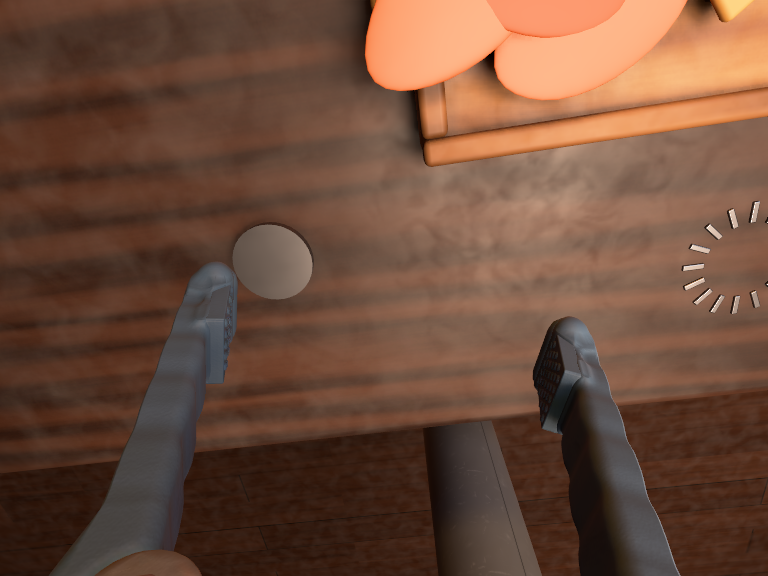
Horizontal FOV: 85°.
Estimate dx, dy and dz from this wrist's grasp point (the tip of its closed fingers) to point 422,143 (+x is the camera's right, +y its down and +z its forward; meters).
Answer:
(0.024, -0.117, 0.124)

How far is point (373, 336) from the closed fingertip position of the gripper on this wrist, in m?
0.213

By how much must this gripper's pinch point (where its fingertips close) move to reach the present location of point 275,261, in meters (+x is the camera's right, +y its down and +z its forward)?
(-0.093, -0.036, 0.173)

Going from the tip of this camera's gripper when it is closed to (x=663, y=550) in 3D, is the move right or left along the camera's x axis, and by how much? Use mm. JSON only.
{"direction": "right", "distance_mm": 52}

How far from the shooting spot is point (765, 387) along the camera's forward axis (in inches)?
16.01

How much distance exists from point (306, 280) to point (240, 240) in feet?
0.203

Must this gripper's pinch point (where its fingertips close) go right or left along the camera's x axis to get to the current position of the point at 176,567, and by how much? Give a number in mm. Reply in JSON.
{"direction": "left", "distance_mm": 34}

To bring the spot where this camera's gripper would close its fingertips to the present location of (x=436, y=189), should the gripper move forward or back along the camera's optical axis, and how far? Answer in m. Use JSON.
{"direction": "forward", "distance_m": 0.156}

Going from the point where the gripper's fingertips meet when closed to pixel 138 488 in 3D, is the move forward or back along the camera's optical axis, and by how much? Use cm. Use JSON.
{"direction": "back", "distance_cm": 9.9}

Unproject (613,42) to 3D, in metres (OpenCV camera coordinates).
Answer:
(0.134, -0.143, 0.246)

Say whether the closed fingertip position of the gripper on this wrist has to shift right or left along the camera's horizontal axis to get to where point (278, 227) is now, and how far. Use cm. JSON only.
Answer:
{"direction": "left", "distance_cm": 8.7}

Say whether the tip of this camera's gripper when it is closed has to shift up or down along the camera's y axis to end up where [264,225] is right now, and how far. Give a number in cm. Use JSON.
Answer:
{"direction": "up", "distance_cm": 6.4}

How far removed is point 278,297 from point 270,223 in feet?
0.211

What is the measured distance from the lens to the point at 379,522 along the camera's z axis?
1.551 meters

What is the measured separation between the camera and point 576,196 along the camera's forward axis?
33.4 centimetres

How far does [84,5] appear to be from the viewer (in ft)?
0.936

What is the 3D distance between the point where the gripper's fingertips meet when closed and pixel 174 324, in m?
0.082

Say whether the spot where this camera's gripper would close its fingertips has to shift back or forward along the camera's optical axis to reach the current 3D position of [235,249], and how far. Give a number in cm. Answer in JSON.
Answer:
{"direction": "forward", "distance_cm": 16.9}

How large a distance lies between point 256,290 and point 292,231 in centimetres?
6.2

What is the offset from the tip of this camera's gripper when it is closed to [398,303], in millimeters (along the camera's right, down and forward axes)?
(10, -1, 197)
